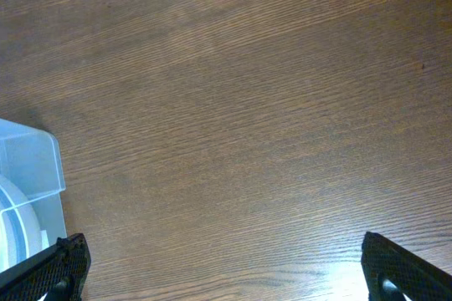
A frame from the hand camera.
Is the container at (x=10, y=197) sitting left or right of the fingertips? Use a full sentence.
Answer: To center on the container at (x=10, y=197), the arm must translate left.
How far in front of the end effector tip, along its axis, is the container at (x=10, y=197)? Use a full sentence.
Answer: The approach-axis offset between the TCP and the container at (x=10, y=197) is 15.3 centimetres.
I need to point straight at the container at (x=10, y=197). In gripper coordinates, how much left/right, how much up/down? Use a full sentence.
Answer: The alignment correction needed for the container at (x=10, y=197) in the gripper's own frame is 21.2 centimetres left and 8.6 centimetres down.
